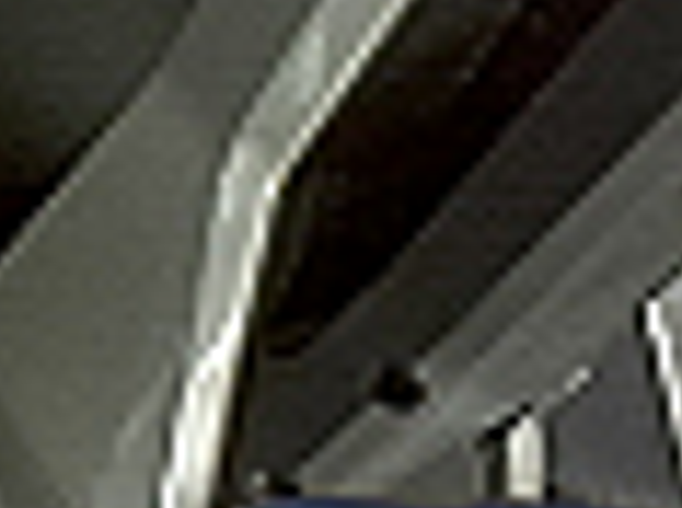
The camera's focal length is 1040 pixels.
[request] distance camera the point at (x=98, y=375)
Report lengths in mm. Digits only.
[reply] 193
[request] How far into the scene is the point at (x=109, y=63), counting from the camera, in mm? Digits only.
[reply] 329
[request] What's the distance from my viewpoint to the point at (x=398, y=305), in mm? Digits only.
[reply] 170
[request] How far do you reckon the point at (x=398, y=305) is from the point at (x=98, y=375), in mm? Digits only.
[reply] 61
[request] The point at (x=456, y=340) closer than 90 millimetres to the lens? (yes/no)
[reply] No.
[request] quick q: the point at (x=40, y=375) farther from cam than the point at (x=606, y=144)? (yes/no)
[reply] Yes.
